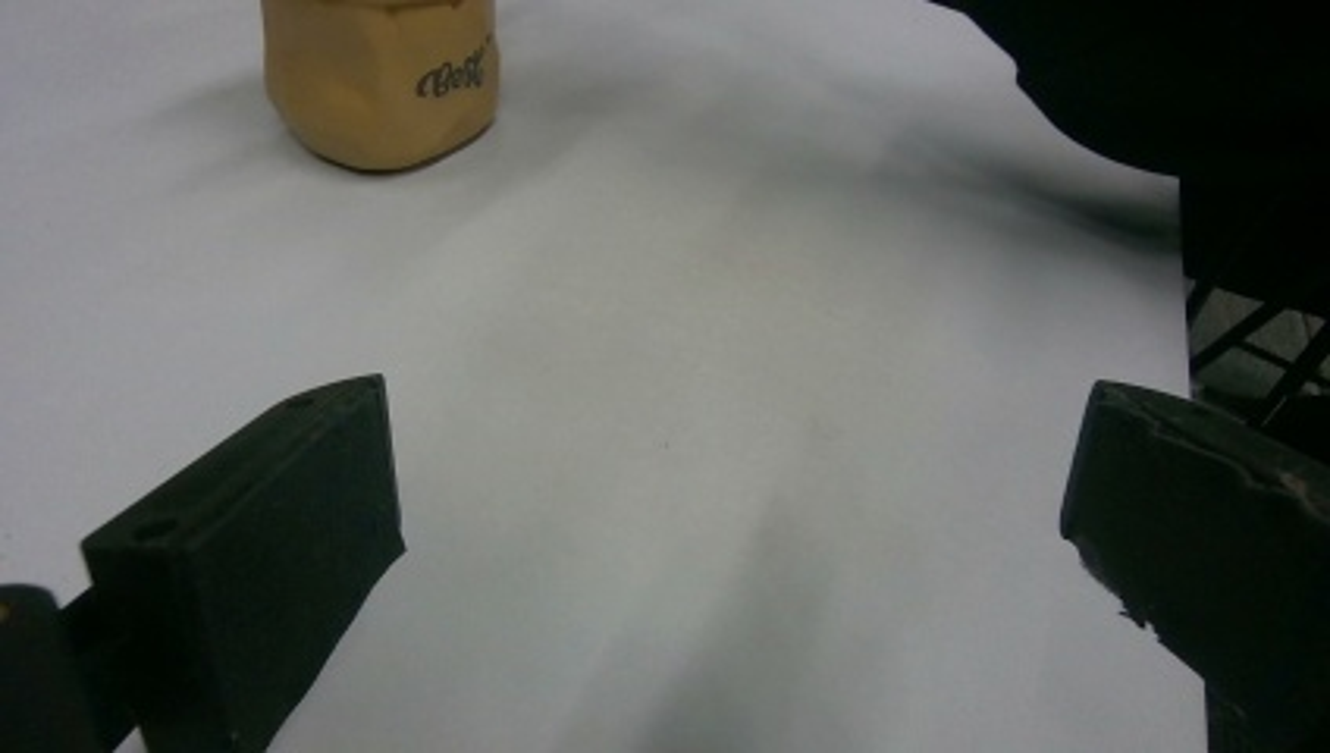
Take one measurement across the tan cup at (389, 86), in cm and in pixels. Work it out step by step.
Actual span ≈ 8.0 cm
Opposite edges: (268, 86), (497, 86)
Span in the image = 497 - 268 = 229 px
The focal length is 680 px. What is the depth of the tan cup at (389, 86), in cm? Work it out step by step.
Depth = focal length * actual span / span in the image = 680 * 8.0 / 229 = 23.8 cm
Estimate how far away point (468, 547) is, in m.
0.162
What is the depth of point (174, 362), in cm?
18.4
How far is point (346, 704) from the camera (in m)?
0.136
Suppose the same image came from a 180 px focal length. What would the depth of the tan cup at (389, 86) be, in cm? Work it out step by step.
Depth = focal length * actual span / span in the image = 180 * 8.0 / 229 = 6.3 cm
